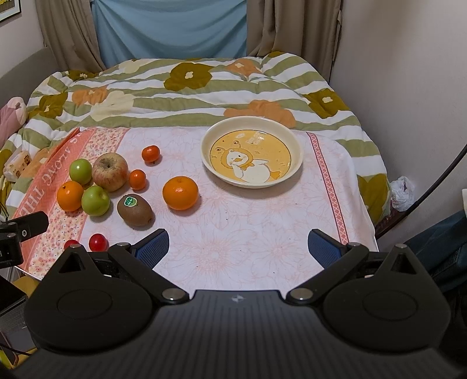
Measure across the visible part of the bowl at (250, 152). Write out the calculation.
Physical span ≈ 19.6 cm
Opposite edges: (200, 152), (302, 152)
Span in pixels = 302 − 200 = 102 px
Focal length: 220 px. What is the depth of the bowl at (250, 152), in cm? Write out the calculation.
Depth = focal length × physical span ÷ span in pixels = 220 × 19.6 ÷ 102 = 42.3 cm
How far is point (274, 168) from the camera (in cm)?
41.2
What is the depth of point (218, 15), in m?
1.198
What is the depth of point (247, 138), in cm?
46.8
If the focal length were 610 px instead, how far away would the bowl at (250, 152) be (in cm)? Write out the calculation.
Depth = focal length × physical span ÷ span in pixels = 610 × 19.6 ÷ 102 = 117.2 cm
